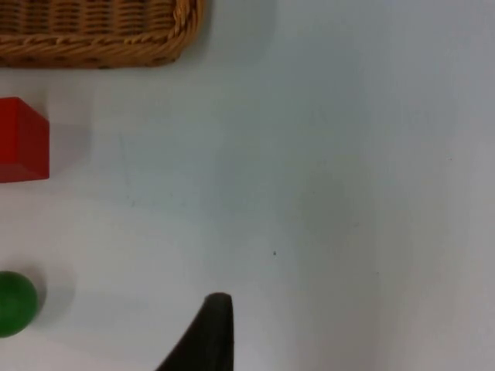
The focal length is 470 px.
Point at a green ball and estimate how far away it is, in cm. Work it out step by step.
Location: (15, 303)
Opposite edges: (19, 273), (19, 331)
Size in pixels = 331 − 273 = 58 px
Physical size ≈ 3.9 cm
Distance from the camera = focal length × physical size / size in pixels = 470 × 3.9 / 58 = 31.6 cm
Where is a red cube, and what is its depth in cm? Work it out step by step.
Location: (22, 141)
Opposite edges: (24, 101), (24, 180)
Size in pixels = 180 − 101 = 79 px
Physical size ≈ 5.9 cm
Distance from the camera = focal length × physical size / size in pixels = 470 × 5.9 / 79 = 35.1 cm
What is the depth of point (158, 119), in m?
0.381
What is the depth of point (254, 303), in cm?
34.5
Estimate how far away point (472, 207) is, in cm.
35.7
